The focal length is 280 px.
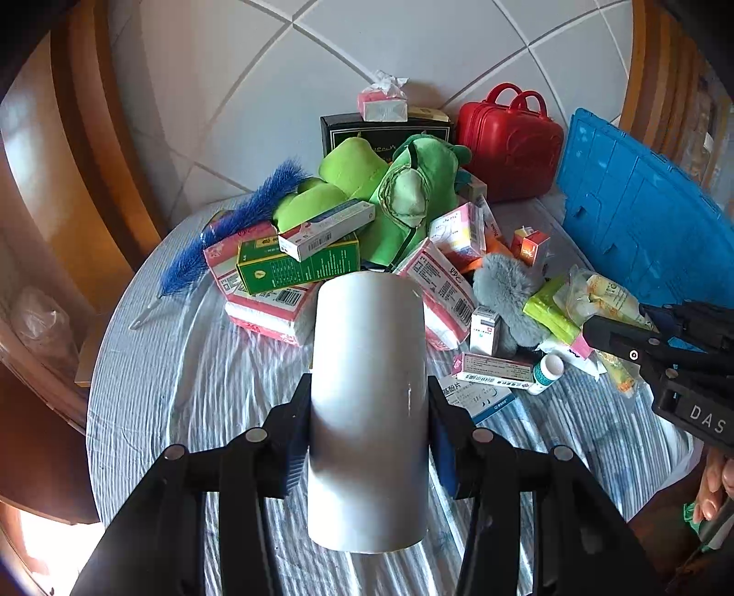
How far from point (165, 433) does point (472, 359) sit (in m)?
0.416

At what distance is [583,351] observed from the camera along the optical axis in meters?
0.237

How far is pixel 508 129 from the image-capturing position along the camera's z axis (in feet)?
1.425

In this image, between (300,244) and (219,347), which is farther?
(219,347)

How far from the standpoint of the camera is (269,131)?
0.554 meters

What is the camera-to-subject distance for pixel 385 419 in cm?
8.3

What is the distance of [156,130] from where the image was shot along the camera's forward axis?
0.446m

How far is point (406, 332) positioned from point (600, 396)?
41.5 cm

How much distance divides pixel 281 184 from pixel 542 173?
61.8cm

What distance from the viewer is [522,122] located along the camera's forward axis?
43.3cm

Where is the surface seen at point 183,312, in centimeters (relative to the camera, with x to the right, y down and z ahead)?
(-31.4, 0.3, 41.1)

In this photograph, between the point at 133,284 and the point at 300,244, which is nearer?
the point at 300,244

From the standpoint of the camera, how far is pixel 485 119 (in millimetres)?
442

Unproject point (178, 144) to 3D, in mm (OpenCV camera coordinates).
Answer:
(-476, -422, 501)

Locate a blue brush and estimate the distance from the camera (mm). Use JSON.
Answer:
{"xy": [254, 208], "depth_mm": 391}

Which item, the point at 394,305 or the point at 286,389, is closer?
the point at 394,305

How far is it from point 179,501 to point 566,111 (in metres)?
1.076

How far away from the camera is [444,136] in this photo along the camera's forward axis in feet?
1.695

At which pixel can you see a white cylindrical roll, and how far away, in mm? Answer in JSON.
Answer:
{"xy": [367, 412], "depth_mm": 83}
